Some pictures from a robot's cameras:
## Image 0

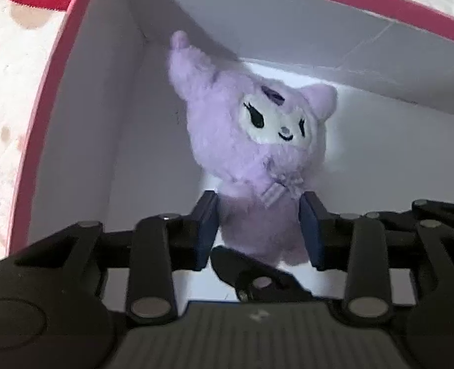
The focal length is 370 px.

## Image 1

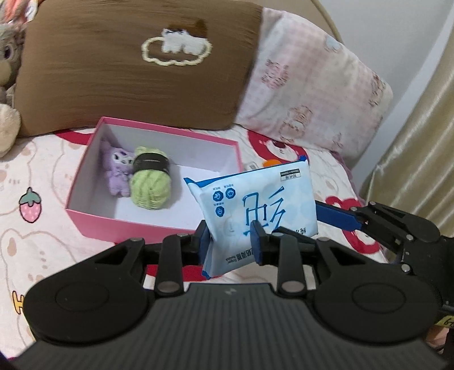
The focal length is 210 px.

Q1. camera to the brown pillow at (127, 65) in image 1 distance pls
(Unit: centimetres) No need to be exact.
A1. I'd say 38 centimetres.

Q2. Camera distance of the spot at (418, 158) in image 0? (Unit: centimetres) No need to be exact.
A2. The spot at (418, 158) in image 0 sits about 23 centimetres away.

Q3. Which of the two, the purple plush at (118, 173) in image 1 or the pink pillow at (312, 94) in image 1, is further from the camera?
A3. The pink pillow, it's more distant.

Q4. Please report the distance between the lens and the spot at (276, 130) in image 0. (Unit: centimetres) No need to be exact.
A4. The camera is 14 centimetres from the spot at (276, 130) in image 0.

